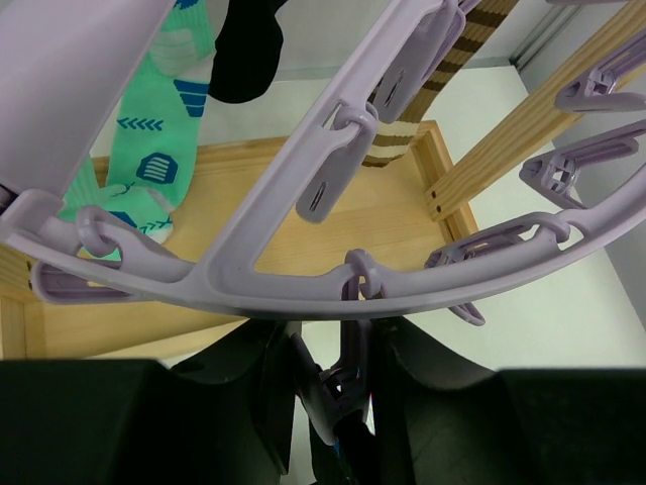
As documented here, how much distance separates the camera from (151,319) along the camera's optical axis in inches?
17.68

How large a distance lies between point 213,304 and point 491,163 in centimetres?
42.8

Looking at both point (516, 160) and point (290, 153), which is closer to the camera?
point (290, 153)

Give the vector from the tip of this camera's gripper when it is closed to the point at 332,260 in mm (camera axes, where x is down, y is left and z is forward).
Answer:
(3, -5, 374)

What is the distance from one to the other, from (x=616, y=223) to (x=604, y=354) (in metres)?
0.59

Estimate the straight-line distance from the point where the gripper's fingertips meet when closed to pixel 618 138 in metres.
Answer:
0.13

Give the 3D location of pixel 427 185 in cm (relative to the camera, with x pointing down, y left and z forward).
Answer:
(-8.6, -14.9, 59.0)

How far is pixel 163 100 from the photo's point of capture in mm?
411

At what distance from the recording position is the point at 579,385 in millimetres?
32

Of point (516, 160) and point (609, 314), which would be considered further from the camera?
point (609, 314)

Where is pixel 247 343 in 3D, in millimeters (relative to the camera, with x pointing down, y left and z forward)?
(23, 18, 90)

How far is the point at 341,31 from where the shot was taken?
57.7 centimetres

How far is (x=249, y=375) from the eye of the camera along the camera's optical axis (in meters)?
0.07

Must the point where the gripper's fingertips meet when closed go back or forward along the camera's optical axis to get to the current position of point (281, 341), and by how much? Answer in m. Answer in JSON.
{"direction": "back", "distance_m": 0.058}

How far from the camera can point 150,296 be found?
0.304 ft

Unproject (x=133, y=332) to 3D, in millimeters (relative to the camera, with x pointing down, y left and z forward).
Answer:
(101, 218, 440)

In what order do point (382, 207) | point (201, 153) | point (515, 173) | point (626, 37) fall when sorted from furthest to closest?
point (515, 173)
point (382, 207)
point (201, 153)
point (626, 37)

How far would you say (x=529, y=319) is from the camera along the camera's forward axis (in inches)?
22.35

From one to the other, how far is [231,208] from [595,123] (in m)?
0.62

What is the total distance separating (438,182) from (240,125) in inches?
11.50

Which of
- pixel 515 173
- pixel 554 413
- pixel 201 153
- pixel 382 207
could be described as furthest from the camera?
pixel 515 173

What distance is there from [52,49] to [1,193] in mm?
38

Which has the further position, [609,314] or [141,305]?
[609,314]

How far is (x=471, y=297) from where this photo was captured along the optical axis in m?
0.10

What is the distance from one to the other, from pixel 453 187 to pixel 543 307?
0.776 feet

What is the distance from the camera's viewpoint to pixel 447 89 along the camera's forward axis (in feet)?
2.24

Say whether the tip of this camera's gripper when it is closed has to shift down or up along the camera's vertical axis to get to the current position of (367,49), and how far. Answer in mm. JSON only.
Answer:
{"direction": "up", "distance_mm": 71}
